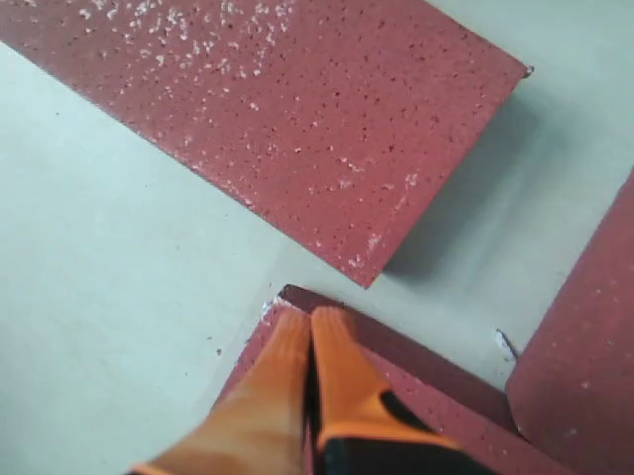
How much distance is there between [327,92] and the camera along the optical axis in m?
0.215

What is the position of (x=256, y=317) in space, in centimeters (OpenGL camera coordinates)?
(-3.5, -5.9, -28.7)

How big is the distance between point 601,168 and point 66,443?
1.172ft

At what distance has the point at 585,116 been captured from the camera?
0.793 feet

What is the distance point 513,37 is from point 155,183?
8.26 inches

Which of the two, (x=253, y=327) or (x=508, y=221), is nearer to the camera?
(x=508, y=221)

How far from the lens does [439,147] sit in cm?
20.9

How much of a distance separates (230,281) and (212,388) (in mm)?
68

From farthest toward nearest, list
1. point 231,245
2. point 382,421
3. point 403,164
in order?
point 231,245
point 403,164
point 382,421

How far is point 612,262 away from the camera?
214 mm

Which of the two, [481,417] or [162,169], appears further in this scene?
[162,169]

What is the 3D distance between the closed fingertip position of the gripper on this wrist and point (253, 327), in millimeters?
175

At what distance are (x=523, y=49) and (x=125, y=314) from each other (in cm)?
26.9

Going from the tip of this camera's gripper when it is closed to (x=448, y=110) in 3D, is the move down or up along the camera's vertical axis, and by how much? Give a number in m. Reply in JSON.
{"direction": "up", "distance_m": 0.077}

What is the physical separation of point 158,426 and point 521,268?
9.29 inches

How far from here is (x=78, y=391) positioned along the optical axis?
1.033 ft

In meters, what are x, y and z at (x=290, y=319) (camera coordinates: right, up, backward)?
(-0.005, -0.023, -0.107)

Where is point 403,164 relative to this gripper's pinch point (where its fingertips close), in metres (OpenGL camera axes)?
(0.039, 0.054, -0.092)

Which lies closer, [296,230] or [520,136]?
[296,230]

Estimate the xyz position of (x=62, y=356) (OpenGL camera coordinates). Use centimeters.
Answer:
(-16.1, -9.0, -31.4)

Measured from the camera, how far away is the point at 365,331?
248 millimetres

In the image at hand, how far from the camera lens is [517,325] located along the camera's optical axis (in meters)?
0.260

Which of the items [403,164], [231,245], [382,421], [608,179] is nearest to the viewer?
[382,421]

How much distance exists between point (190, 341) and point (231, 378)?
65mm

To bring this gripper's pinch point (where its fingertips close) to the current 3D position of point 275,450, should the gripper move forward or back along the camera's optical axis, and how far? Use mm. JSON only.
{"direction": "back", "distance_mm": 57}

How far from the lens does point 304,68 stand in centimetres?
21.5

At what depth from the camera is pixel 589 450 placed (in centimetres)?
21.7
